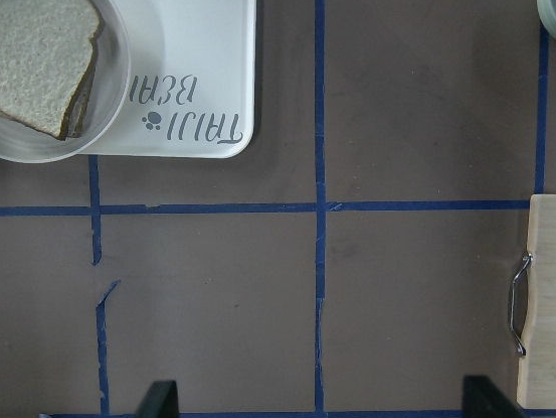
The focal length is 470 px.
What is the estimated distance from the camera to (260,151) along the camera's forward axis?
1.639ft

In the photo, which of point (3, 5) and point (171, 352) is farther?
point (171, 352)

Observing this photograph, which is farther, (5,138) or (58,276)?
(58,276)

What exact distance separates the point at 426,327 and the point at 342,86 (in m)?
0.278

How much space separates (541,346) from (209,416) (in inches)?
14.70

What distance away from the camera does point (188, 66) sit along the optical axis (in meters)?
0.492

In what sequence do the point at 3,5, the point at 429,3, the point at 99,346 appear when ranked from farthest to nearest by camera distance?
the point at 99,346 > the point at 429,3 > the point at 3,5

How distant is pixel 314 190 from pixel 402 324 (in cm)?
17.8

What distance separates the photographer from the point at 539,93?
490mm

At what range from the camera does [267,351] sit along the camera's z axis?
517 mm

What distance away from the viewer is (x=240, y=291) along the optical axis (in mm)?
511

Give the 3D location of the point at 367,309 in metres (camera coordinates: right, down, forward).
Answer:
(0.099, 0.111, 0.513)

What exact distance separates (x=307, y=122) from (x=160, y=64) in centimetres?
16.5

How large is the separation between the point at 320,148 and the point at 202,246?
16.4 cm

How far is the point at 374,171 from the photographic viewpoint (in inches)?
19.68

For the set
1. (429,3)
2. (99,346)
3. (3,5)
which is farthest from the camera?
(99,346)

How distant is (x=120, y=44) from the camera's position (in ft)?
1.508

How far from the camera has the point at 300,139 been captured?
0.498 meters

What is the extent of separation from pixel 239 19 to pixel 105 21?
0.132 m

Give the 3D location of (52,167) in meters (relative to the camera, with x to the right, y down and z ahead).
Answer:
(-0.241, -0.044, 0.505)

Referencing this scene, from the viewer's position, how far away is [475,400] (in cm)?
13.3

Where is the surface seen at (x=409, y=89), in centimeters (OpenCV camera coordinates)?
(13.8, -12.5, 49.2)

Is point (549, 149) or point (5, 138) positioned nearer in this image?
point (5, 138)
